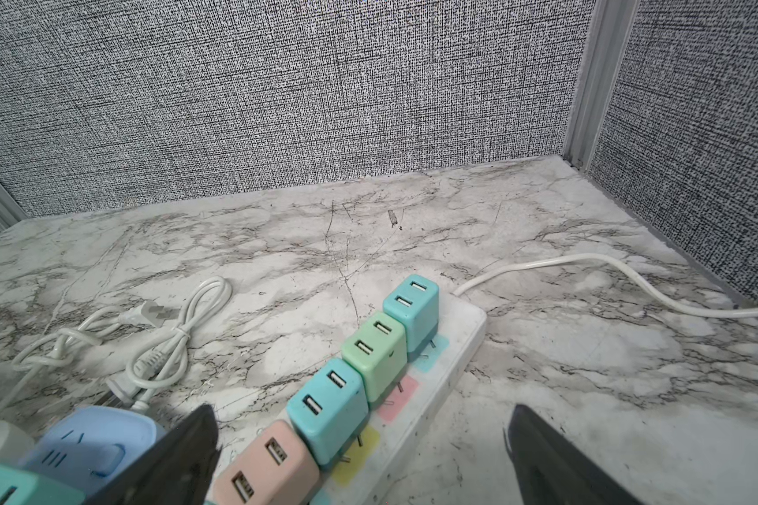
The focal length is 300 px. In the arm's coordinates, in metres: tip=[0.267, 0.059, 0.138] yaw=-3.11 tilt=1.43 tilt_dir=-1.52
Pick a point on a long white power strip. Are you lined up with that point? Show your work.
Long white power strip: at (454, 347)
Spot straight below the gripper: below the image
Offset right in the image ≈ 0.051 m
Offset up in the image ≈ 0.101 m
Image right, in the arm's axes = (cos(yaw), sin(yaw)) = (cos(-3.11), sin(-3.11)) = (-1.000, -0.032)
Image up, in the arm's axes = (-sin(yaw), cos(yaw)) = (0.032, -1.000)
Move = offset right × image right + offset up × image up = 0.051 × (-1.000, -0.032) + 0.101 × (0.032, -1.000) = (-0.048, -0.103) m
Goal = tip + move = (0.267, 0.059) + (-0.048, -0.103) = (0.219, -0.044) m
Length of the move = √((-0.048)² + (-0.103)²) = 0.114 m
Lined up (within 0.02 m)? 0.114 ≥ 0.02, so no
